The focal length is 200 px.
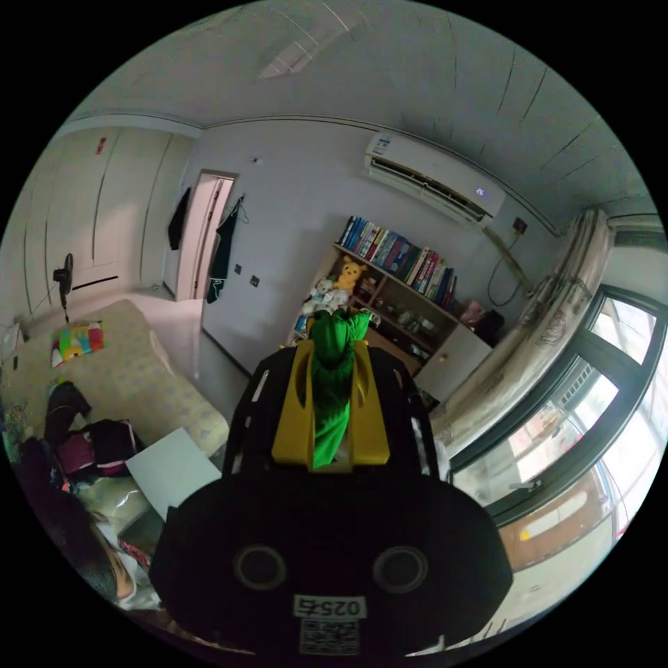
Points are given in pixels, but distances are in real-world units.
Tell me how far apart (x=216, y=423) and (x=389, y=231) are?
5.943ft

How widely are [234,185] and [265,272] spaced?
1097 millimetres

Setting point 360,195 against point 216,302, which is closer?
point 360,195

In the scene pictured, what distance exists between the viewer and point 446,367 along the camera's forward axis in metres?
1.14

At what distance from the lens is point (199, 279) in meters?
2.46

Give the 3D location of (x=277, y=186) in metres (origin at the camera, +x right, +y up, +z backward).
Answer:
(-0.524, 1.379, -1.387)

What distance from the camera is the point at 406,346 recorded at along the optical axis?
4.093 feet

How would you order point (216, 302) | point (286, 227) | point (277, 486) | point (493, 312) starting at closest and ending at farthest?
point (277, 486) → point (493, 312) → point (286, 227) → point (216, 302)

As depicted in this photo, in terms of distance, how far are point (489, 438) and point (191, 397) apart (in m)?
2.15

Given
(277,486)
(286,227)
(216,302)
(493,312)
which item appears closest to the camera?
(277,486)

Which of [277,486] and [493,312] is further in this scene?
[493,312]

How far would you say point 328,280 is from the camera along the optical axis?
137.0 centimetres

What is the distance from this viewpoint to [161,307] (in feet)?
7.42

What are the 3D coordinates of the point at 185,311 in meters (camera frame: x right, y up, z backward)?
(-2.322, 0.451, -2.483)

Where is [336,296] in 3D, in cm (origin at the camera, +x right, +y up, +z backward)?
(0.3, 30.5, -134.0)

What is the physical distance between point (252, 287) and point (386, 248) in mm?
1353

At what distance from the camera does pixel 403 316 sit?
1.22m

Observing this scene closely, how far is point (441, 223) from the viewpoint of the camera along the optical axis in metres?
1.08

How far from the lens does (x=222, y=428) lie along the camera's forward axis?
4.133ft

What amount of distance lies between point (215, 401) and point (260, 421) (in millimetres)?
2234

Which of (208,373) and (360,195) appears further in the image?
(208,373)

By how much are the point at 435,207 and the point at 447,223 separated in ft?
0.46

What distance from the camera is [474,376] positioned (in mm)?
878
